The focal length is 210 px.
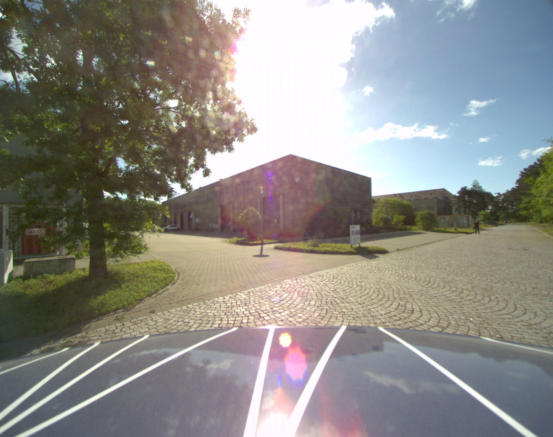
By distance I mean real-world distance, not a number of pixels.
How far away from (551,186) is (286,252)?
23949mm

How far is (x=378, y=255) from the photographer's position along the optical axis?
10174 millimetres

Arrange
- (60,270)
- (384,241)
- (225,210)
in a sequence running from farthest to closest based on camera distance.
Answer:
(225,210)
(384,241)
(60,270)

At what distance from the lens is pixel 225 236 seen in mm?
25215

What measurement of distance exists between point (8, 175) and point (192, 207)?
50.0 meters

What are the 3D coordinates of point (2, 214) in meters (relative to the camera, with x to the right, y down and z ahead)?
(-11.17, -0.17, 8.37)

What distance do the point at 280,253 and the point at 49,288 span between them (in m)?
8.50

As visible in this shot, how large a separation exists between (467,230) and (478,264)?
101 feet

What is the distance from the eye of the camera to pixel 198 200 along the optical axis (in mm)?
51130

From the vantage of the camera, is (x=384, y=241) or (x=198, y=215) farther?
(x=198, y=215)

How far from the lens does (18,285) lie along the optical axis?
17.3 ft

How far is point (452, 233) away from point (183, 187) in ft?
110

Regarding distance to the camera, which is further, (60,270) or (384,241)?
(384,241)

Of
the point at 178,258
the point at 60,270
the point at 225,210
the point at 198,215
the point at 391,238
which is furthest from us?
the point at 198,215

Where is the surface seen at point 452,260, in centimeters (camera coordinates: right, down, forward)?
(741, 176, 892)

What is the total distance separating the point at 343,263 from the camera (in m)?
8.26

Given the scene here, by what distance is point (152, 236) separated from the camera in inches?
252

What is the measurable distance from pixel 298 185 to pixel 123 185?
2362cm

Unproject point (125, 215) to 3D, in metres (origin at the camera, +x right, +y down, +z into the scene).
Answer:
(-3.73, -0.08, 5.12)

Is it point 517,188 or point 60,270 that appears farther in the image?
point 517,188

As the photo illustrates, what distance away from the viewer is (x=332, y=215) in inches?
1031

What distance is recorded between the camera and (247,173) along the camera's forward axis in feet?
115

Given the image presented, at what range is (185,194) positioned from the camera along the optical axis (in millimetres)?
5553
